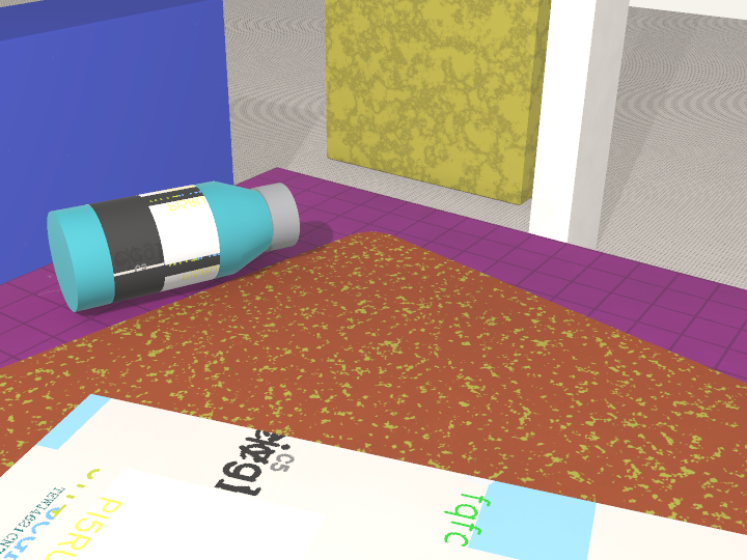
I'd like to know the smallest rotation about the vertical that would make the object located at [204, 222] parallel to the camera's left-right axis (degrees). 31
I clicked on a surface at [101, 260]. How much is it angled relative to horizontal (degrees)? 73
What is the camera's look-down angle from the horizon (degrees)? 27
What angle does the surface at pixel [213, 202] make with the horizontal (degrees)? 33
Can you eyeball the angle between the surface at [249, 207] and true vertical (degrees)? 41
